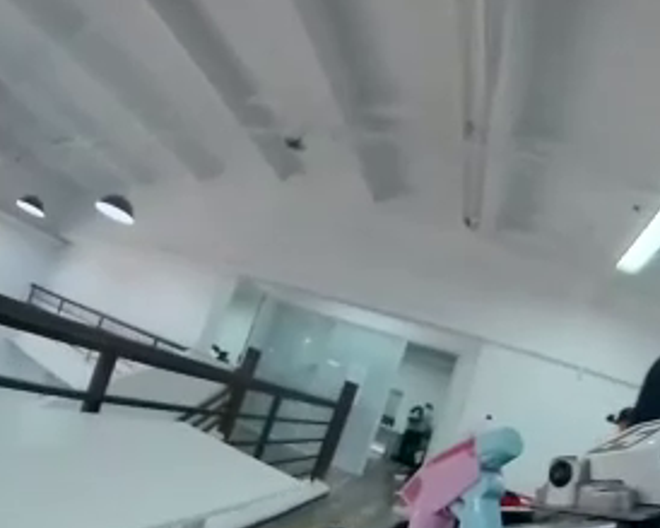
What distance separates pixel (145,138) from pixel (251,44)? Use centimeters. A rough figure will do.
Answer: Around 270 cm.
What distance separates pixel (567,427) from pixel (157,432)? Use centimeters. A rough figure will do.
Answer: Around 395 cm.
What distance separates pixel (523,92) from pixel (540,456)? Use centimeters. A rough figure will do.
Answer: Around 348 cm.
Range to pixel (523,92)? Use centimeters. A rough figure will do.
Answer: I'd say 272 cm.
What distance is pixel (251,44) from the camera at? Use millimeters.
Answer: It's 3524 mm away.
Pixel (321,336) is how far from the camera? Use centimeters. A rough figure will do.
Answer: Pixel (321,336) sits about 642 cm away.
